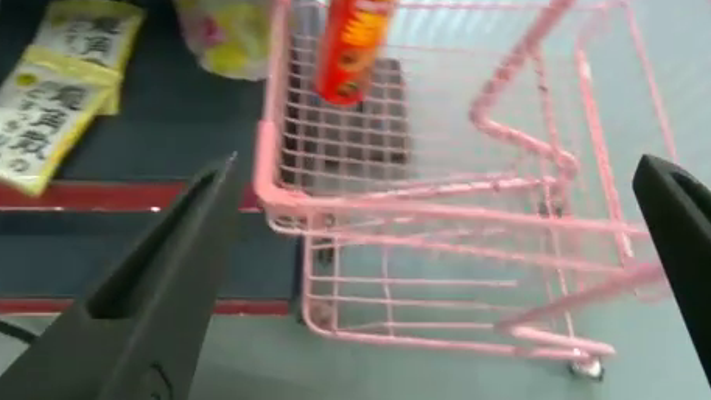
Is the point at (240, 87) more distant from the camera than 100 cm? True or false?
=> False
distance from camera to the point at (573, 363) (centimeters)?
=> 108.2 cm
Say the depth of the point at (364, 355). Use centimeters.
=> 109.9 cm
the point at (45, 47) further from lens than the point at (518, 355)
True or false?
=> False
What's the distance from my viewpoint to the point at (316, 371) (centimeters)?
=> 108.9 cm
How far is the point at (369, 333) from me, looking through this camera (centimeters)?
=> 109.2 cm
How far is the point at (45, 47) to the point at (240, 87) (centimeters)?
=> 26.4 cm
